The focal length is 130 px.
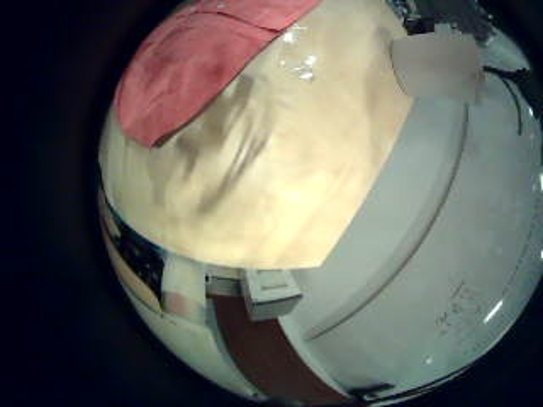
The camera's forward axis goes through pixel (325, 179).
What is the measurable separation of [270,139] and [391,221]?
0.726m

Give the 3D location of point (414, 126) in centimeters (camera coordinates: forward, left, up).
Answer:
(70.7, -60.0, 35.7)

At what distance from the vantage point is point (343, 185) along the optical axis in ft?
0.844

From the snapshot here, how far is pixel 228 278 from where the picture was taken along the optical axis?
3.171 feet

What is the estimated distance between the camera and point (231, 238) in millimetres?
165

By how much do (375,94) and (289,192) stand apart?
25.1 cm

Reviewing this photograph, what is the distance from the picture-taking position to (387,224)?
65.8 cm

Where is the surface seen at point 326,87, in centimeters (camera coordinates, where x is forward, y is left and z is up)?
(16.4, -0.1, 13.7)

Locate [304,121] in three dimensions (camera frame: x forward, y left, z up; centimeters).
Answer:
(16.8, 3.0, 8.2)

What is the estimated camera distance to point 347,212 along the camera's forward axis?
0.981ft

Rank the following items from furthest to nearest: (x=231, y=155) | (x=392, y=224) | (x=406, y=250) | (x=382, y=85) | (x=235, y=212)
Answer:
(x=392, y=224) → (x=406, y=250) → (x=382, y=85) → (x=235, y=212) → (x=231, y=155)

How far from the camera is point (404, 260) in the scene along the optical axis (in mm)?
525

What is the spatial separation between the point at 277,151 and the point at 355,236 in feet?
2.533

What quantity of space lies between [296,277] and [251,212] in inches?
46.38

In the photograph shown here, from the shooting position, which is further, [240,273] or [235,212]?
[240,273]

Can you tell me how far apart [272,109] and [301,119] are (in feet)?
0.136

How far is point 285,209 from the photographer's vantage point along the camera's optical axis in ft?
0.669

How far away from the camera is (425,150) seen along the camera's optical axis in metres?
0.627

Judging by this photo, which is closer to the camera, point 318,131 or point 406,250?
point 318,131

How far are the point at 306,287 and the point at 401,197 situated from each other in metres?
1.024

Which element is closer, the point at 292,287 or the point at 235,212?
the point at 235,212

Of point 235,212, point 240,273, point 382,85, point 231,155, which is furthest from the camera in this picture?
point 240,273

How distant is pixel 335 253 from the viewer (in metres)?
0.816
